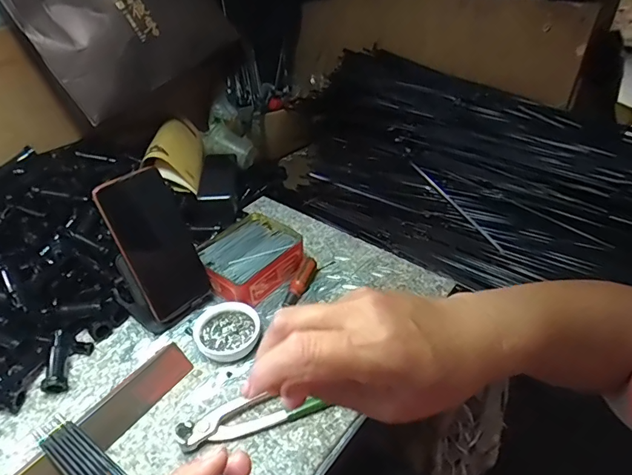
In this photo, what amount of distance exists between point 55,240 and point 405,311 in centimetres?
52.1

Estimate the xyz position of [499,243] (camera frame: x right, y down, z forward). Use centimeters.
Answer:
(25.2, 0.9, 60.6)

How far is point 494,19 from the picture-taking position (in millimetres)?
729

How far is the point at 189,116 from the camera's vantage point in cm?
87.3

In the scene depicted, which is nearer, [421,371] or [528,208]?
[421,371]

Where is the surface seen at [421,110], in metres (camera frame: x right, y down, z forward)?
(0.173, -0.209, 0.726)

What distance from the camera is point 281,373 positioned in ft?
0.675

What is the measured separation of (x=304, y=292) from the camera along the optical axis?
567mm

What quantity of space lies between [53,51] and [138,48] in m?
0.110

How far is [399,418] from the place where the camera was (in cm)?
22.7

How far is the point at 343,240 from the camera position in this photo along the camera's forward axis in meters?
0.660

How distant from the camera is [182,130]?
2.473 feet

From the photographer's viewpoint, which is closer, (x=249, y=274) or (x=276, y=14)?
(x=249, y=274)

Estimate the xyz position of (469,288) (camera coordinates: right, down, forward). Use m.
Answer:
(0.202, 0.067, 0.581)

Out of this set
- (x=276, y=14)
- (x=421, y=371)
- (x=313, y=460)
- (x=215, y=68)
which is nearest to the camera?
(x=421, y=371)

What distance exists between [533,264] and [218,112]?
603 millimetres

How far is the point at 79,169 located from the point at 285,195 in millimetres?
324

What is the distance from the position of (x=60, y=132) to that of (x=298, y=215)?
15.53 inches

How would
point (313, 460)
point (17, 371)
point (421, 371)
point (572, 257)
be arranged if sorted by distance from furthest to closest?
point (572, 257) > point (17, 371) > point (313, 460) > point (421, 371)

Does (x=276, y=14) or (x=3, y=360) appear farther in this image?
(x=276, y=14)

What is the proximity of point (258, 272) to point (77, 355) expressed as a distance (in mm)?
227

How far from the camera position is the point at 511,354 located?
24.7 centimetres

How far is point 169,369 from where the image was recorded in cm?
47.6
